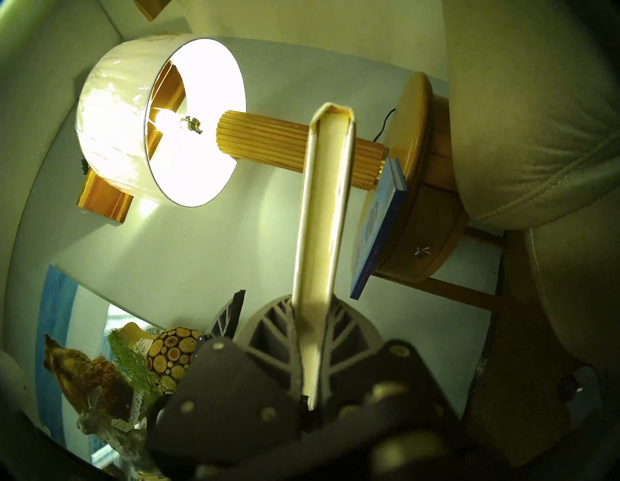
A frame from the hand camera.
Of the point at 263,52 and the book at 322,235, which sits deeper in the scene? The point at 263,52
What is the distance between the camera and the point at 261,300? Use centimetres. 86.4 cm
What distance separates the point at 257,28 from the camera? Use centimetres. 109.2 cm
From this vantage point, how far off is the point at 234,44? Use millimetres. 1167 mm
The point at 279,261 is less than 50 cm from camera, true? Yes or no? No
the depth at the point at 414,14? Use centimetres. 79.6 cm
